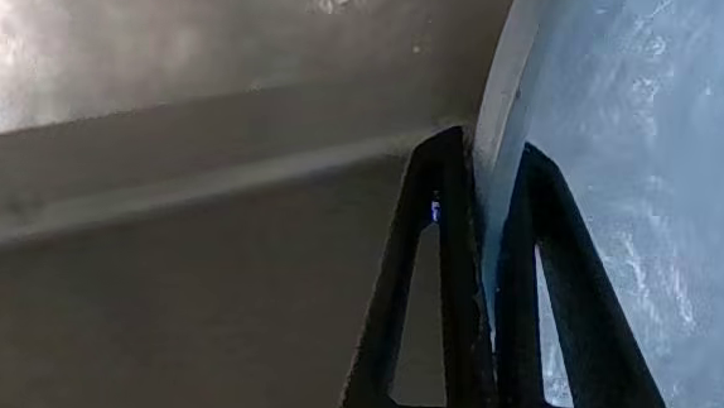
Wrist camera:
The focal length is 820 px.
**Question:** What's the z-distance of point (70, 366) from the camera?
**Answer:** 34.0 cm

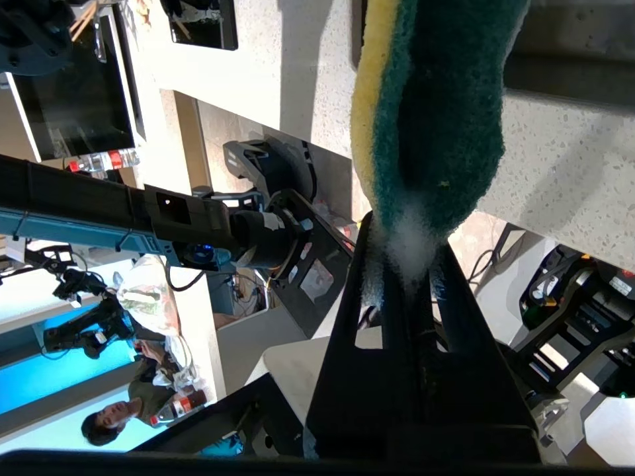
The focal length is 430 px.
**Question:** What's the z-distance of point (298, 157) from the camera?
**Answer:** 228.6 cm

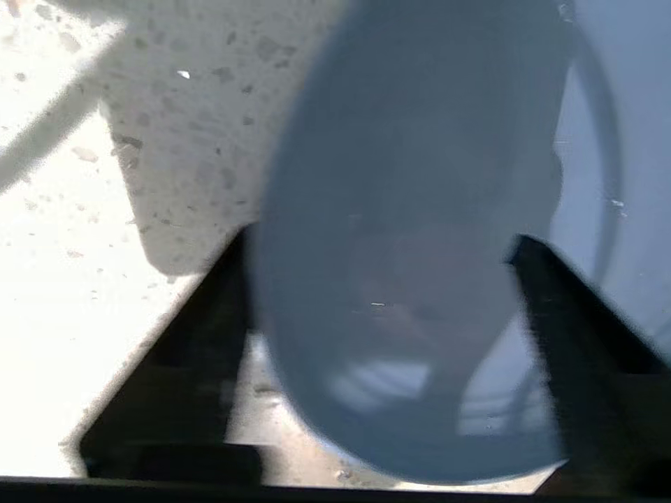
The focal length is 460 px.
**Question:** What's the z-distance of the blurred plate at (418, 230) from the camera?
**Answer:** 13.9 cm

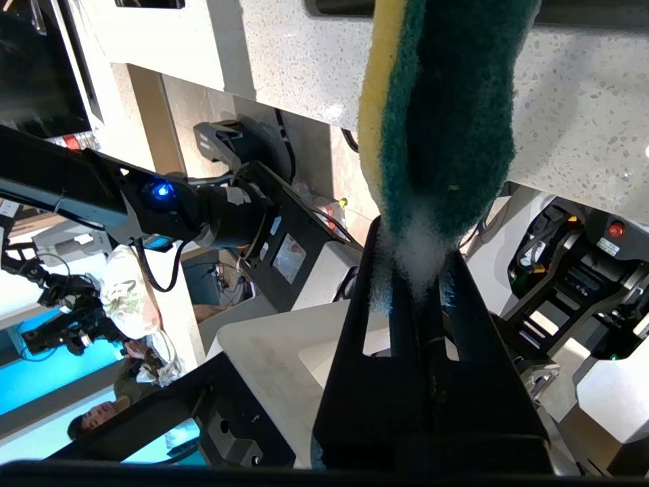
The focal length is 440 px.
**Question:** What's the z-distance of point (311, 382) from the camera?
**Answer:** 31.3 cm

